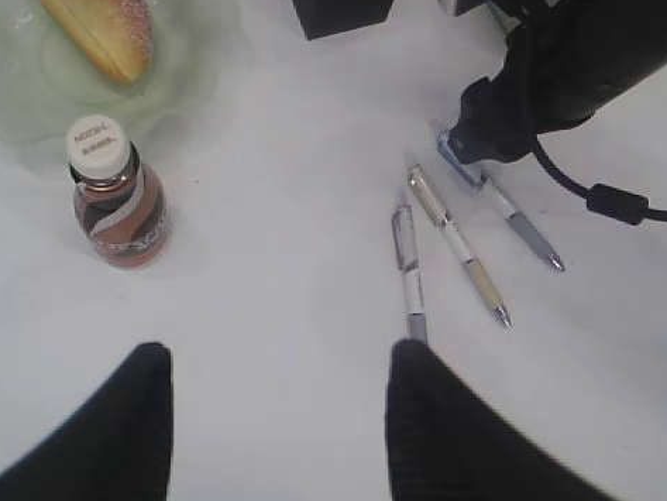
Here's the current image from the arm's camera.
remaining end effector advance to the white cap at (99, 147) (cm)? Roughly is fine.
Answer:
Around 25 centimetres forward.
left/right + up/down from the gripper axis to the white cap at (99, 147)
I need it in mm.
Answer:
Shift 91 millimetres left and 27 millimetres down.
